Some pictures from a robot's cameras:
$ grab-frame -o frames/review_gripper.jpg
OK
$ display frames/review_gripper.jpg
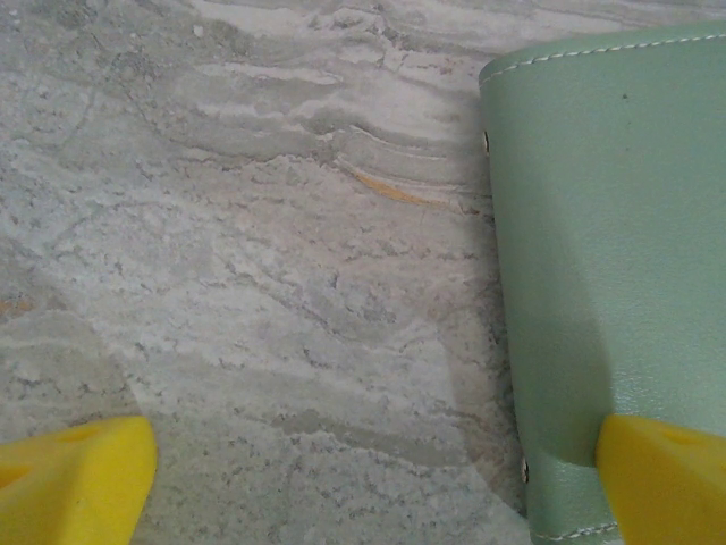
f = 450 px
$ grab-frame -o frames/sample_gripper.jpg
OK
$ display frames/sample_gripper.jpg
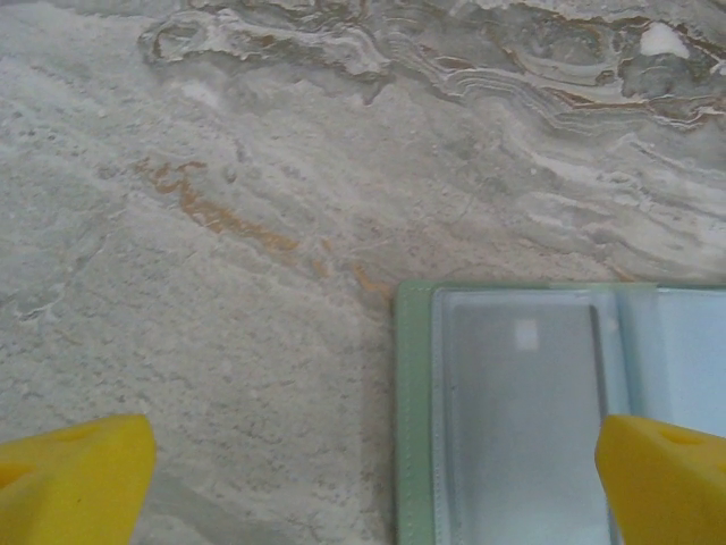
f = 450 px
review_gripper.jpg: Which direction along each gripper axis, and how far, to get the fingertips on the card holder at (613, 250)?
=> Approximately 0.048 m right, 0.037 m up and 0.015 m forward.
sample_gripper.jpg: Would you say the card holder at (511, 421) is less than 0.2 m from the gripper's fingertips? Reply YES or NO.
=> YES
